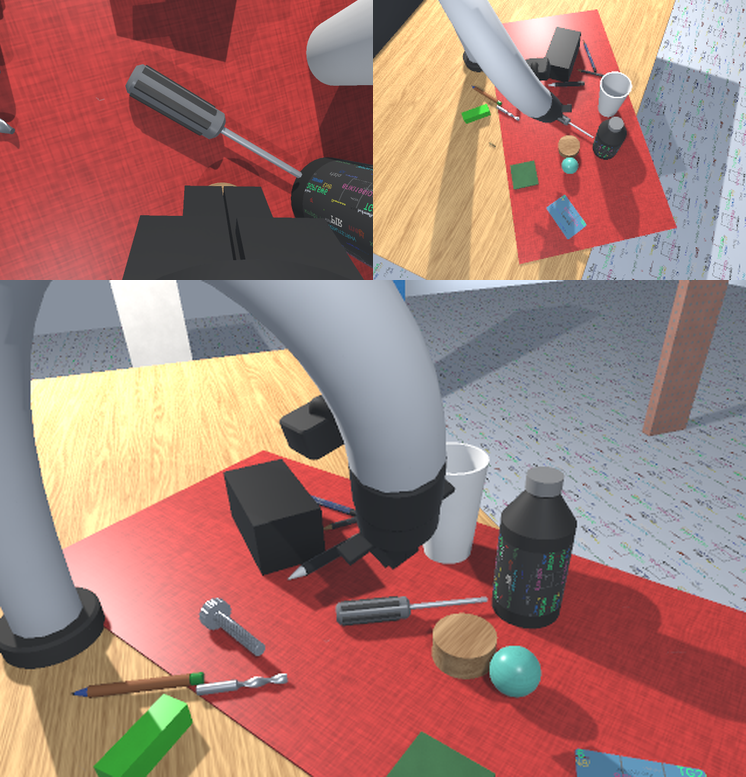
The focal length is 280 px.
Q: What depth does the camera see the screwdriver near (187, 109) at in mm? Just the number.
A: 178
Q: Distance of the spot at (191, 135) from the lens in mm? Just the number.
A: 202
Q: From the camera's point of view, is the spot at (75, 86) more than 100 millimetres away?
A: yep
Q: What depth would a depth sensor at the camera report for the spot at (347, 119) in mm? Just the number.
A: 233
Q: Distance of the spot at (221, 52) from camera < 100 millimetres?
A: nope
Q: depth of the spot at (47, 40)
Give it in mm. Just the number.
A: 176
